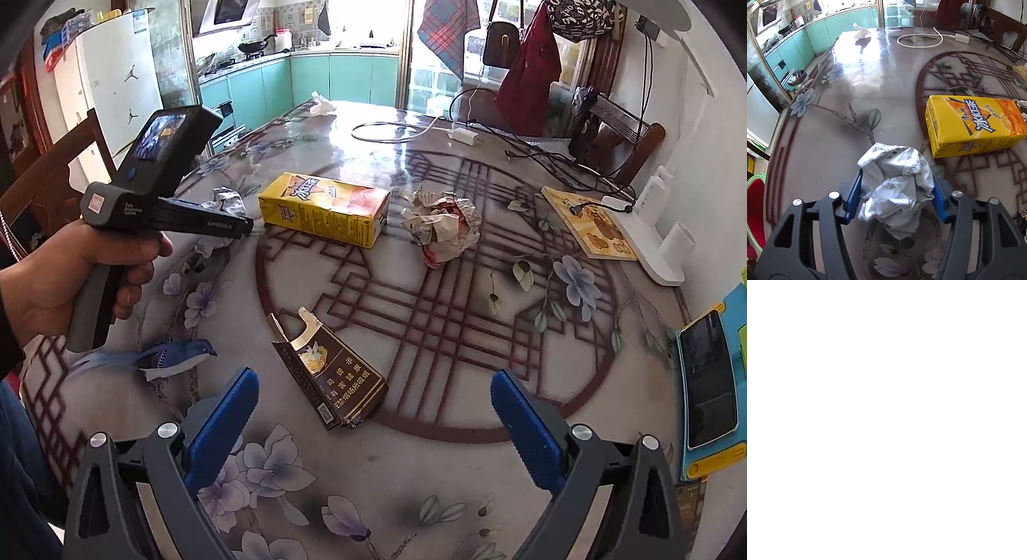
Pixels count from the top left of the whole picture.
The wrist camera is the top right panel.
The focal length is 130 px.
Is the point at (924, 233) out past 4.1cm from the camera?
yes
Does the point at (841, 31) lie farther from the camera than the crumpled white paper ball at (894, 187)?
yes
